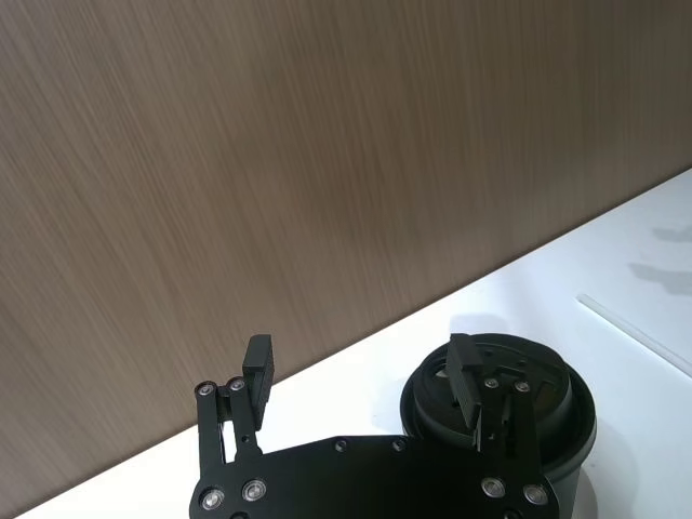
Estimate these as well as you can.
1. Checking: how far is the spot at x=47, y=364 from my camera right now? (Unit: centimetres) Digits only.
32.7
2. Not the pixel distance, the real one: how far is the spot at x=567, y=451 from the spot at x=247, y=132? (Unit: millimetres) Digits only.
297
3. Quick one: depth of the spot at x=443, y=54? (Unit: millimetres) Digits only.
389
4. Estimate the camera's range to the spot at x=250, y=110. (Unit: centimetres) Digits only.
33.4
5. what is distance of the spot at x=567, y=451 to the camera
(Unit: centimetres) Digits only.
17.5
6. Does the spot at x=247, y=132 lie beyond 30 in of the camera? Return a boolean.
False
